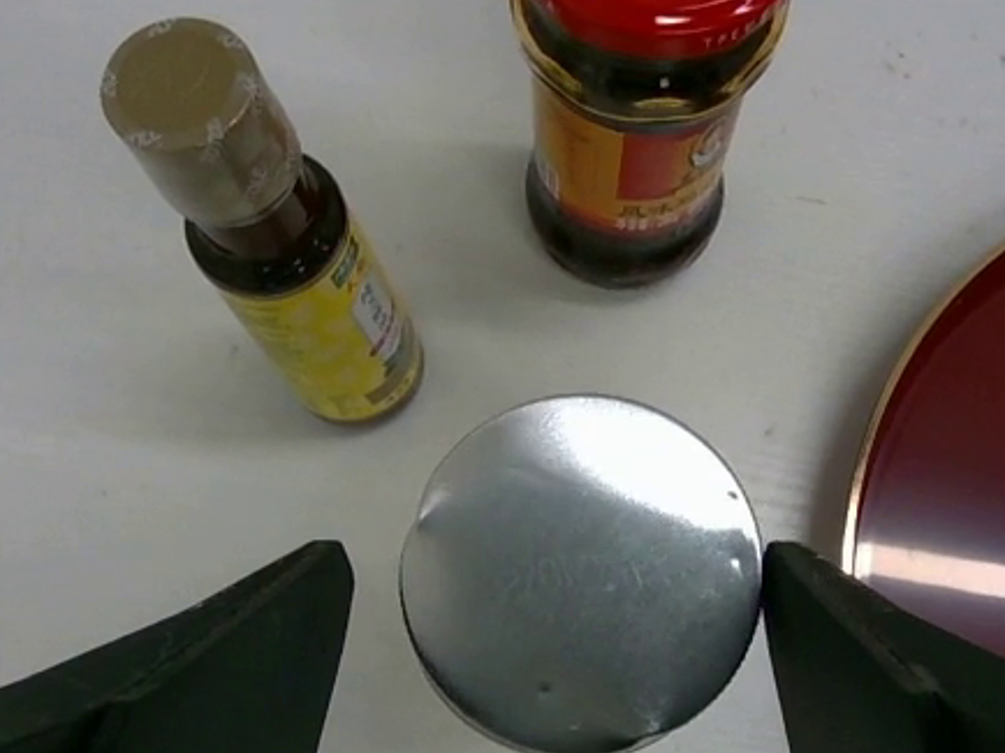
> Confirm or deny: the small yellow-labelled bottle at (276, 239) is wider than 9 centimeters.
no
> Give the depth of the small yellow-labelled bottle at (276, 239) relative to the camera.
Around 7.6 inches.
